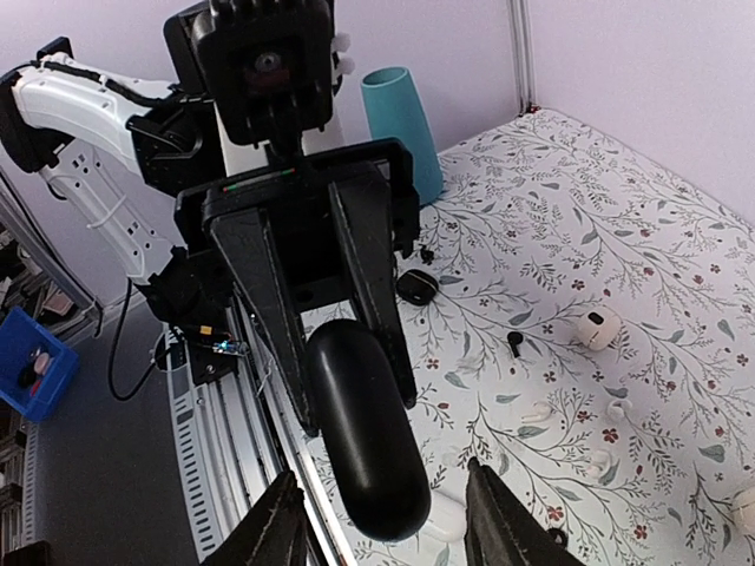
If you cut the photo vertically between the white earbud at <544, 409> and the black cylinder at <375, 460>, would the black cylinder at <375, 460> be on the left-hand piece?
yes
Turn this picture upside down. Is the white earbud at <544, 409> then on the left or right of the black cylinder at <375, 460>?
left
